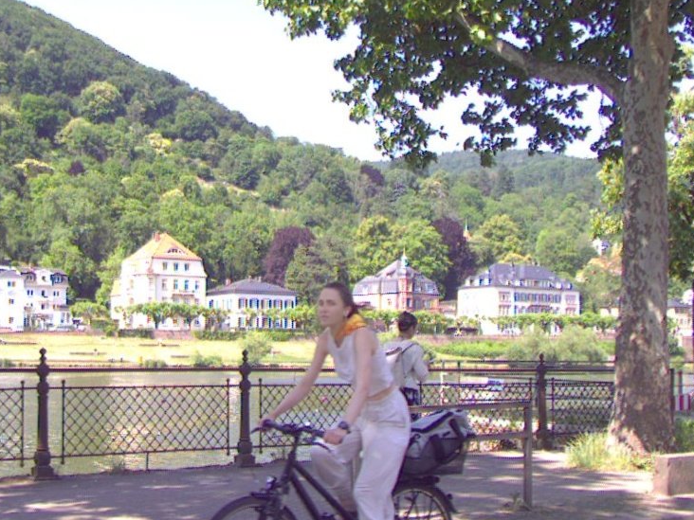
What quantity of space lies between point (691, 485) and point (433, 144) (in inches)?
320

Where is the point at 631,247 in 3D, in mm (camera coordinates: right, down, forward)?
(3278, -112, 11983)

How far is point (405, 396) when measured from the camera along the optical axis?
5.32 metres

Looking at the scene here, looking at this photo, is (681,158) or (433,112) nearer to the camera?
(433,112)

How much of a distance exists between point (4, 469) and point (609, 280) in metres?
7.44

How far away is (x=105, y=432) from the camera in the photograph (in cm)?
972

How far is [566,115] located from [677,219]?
5691 millimetres

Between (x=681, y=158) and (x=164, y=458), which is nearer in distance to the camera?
(x=164, y=458)

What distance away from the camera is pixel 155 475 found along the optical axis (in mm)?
8225

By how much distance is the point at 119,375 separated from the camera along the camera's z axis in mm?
9871

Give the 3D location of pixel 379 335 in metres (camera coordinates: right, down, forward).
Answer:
(0.16, 0.41, 5.27)

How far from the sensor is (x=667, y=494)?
27.8 ft

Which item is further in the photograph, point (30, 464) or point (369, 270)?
point (30, 464)

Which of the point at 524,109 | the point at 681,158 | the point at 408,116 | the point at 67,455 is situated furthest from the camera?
the point at 681,158

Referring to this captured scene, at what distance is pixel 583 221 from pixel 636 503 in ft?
54.9

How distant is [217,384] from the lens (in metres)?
10.5

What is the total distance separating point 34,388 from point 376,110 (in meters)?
8.51

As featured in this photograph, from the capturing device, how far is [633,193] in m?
12.0

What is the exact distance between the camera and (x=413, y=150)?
1627 cm

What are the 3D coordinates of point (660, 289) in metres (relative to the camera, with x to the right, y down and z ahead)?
(3.65, 0.37, 12.14)

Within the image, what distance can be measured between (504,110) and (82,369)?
34.3 feet

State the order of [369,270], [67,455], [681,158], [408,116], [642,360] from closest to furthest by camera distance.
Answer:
1. [369,270]
2. [67,455]
3. [642,360]
4. [408,116]
5. [681,158]

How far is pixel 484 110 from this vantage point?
57.4 ft
